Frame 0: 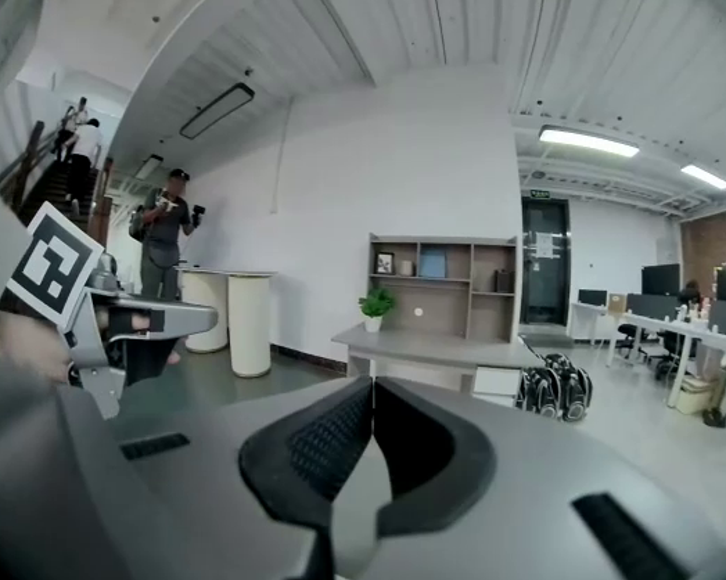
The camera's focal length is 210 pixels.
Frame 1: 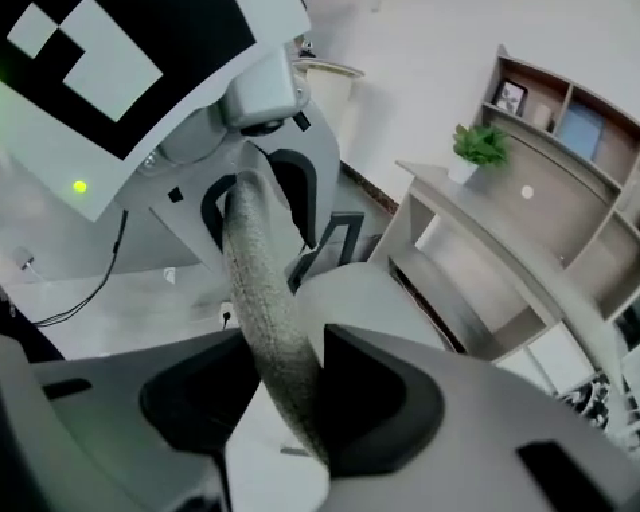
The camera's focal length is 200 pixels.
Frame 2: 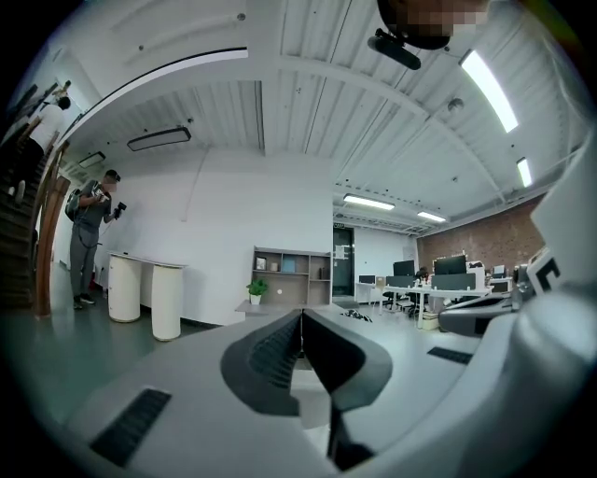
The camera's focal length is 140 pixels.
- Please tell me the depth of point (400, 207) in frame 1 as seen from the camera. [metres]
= 0.74
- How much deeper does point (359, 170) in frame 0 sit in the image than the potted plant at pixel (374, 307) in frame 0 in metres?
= 0.23
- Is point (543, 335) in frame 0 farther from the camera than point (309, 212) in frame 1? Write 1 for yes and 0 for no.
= 1
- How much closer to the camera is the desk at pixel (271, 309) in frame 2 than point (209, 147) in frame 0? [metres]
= 1.13
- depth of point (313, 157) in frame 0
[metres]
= 1.57
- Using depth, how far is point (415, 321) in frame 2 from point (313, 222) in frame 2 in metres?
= 2.93
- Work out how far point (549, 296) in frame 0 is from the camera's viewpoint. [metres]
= 2.95
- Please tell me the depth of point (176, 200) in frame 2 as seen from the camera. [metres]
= 1.56
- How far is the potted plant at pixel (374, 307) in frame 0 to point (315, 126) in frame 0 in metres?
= 1.70
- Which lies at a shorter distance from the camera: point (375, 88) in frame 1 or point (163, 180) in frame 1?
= point (163, 180) in frame 1
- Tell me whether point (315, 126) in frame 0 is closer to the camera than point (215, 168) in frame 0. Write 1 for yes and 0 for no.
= 1
